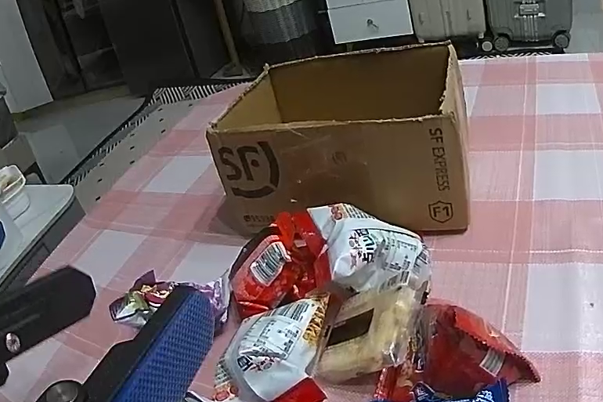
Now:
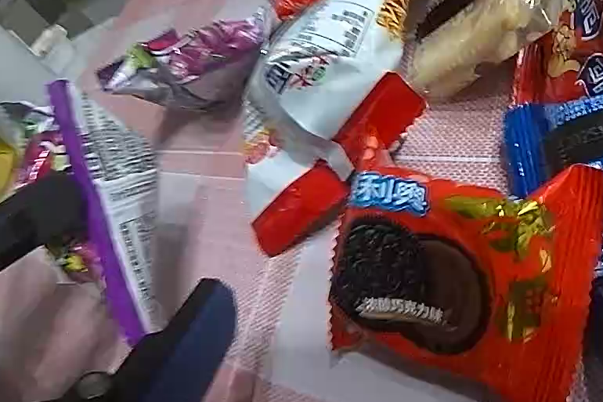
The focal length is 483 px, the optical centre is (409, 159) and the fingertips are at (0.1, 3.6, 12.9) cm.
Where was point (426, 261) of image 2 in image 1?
out of view
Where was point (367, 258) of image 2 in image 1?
out of view
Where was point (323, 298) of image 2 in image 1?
out of view
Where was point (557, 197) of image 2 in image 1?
out of view
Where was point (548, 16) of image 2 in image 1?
[398, 357]
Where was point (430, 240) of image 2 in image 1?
out of view
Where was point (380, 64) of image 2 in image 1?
[302, 364]
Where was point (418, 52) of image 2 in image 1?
[325, 354]
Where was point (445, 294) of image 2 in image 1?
out of view
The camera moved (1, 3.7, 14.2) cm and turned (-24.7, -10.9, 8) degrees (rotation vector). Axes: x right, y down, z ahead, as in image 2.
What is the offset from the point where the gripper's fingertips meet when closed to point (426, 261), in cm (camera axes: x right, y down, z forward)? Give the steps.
In image 1: out of view, so can't triangulate
Estimated depth ≈ 11.8 cm
Right of the camera = (x - centre x) * depth / focal length = (426 - 409) * 11.8 / 483 = 0.4 cm
Down from the camera = (y - centre y) * depth / focal length = (261 - 159) * 11.8 / 483 = 2.5 cm
From the fingertips = (right, down, depth) - fingertips = (0.4, 2.5, 11.8) - (0.1, 3.6, 12.9) = (0.3, -1.1, -1.1) cm
Would the fingertips close on that exact spot? maybe
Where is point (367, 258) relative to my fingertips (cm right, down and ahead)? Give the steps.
In image 1: out of view, so can't triangulate
Estimated depth ≈ 12.4 cm
Right of the camera = (x - centre x) * depth / focal length = (367 - 409) * 12.4 / 483 = -1.1 cm
Down from the camera = (y - centre y) * depth / focal length = (258 - 159) * 12.4 / 483 = 2.5 cm
From the fingertips = (right, down, depth) - fingertips = (-1.1, 2.5, 12.4) - (0.1, 3.6, 12.9) = (-1.2, -1.1, -0.5) cm
Would the fingertips close on that exact spot? maybe
